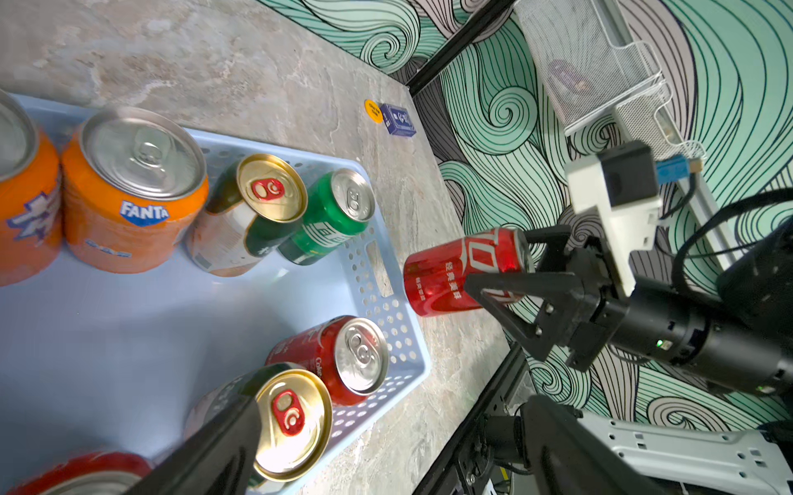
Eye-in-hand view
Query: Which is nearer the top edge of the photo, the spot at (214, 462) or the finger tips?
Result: the finger tips
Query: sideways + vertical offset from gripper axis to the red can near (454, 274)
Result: 5.7 cm right / 4.2 cm down
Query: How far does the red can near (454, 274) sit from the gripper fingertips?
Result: 16.8 cm
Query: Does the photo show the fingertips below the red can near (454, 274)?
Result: yes
